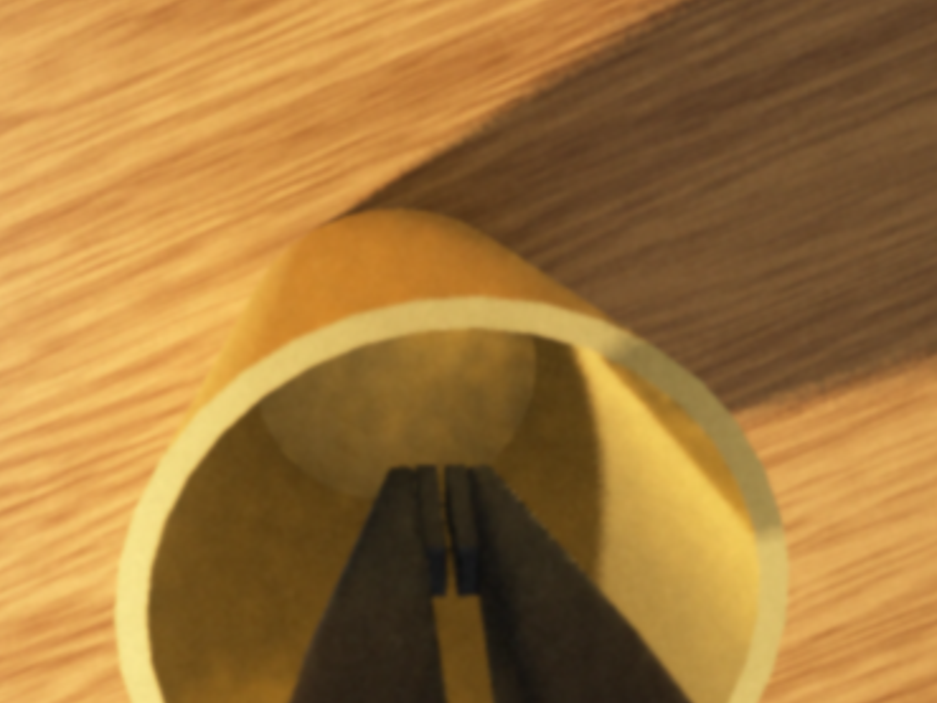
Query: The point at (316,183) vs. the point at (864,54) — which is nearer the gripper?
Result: The point at (316,183)
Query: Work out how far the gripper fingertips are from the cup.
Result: ~60 millimetres
